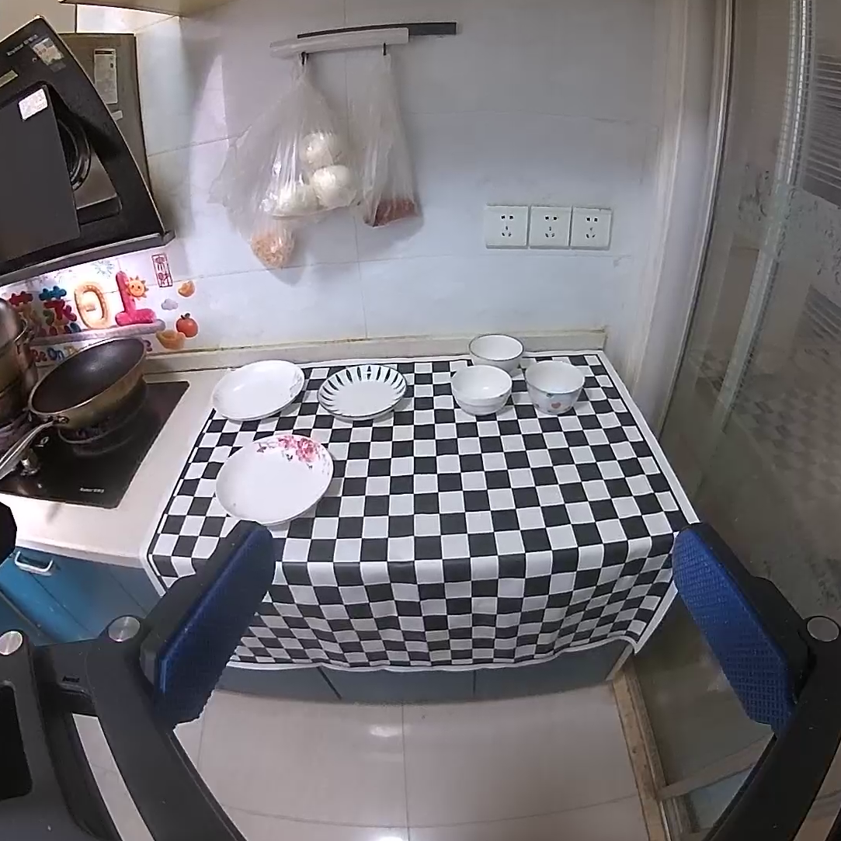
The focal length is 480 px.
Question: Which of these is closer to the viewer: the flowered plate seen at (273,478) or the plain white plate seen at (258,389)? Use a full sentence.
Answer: Between the flowered plate seen at (273,478) and the plain white plate seen at (258,389), the one more in the foreground is the flowered plate.

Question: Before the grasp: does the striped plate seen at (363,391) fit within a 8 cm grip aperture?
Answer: No

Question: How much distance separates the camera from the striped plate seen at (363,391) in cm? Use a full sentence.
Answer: The striped plate seen at (363,391) lies at roughly 93.7 cm from the camera.

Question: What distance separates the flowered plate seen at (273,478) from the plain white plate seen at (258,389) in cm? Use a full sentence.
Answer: From the flowered plate seen at (273,478) to the plain white plate seen at (258,389) it is 28.6 cm.

